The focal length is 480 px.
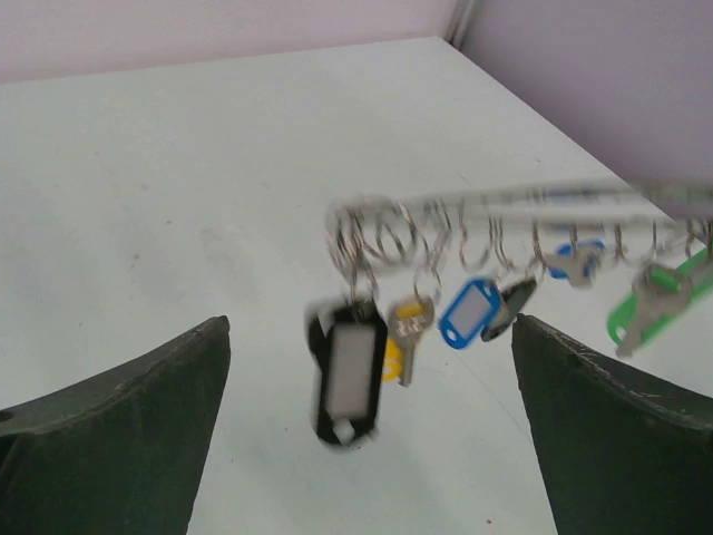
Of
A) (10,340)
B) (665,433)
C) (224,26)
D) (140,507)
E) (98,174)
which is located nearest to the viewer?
(665,433)

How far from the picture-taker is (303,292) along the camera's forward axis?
0.42 m

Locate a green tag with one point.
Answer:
(657, 324)

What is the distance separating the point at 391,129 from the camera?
611 millimetres

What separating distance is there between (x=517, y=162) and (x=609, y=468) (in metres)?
0.60

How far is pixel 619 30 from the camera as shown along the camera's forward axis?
2.150ft

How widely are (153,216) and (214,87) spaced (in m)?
0.23

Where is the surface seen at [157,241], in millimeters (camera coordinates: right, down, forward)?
(-171, -23, 419)

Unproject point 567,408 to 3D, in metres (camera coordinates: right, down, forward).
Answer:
(0.048, 0.032, 0.105)

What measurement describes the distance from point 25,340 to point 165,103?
31.0cm

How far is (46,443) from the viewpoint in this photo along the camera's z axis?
0.07 m

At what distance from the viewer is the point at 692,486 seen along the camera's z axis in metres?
0.06

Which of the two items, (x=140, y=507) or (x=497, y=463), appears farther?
(x=497, y=463)

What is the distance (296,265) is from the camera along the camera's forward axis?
0.44 metres

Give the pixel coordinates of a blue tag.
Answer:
(469, 310)

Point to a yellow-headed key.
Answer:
[408, 334]

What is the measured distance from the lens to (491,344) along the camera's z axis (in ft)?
1.40

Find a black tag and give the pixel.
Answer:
[348,371]

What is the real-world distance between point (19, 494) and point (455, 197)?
524 mm

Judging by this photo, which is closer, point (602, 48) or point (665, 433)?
point (665, 433)

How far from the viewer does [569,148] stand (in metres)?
0.69
